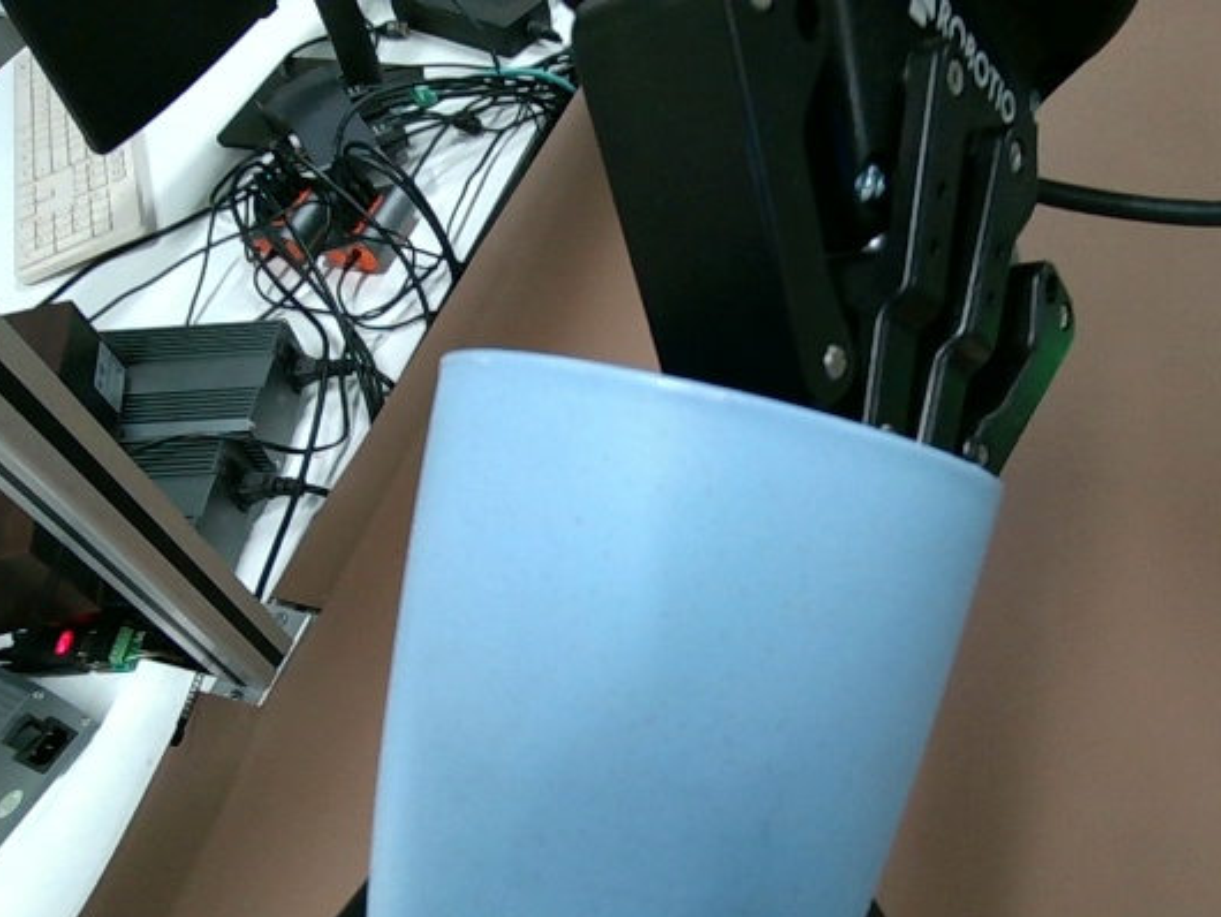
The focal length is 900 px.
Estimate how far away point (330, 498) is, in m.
0.655
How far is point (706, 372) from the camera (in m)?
0.147
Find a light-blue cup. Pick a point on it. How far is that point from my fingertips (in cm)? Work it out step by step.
Where the fingertips would meet: at (619, 900), depth ≈ 16.4 cm
Light-blue cup: at (685, 597), depth ≈ 9.4 cm
Ahead = object depth − fingertip depth = 9.4 − 16.4 = -7.0 cm
Right of the fingertips ≈ 1.1 cm
Down from the fingertips ≈ -5.9 cm
Total distance = √(ahead² + right² + down²) = √((-7.0)² + 1.1² + (-5.9)²) = 9.2 cm
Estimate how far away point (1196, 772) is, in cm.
50.9
